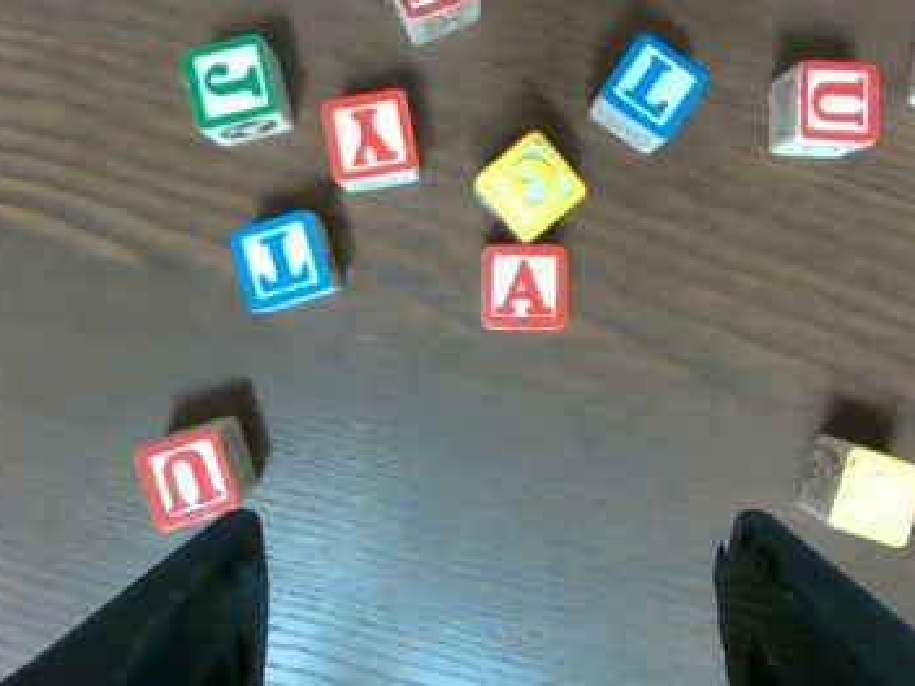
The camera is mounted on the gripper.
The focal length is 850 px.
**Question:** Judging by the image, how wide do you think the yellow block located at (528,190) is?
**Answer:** 3.1 cm

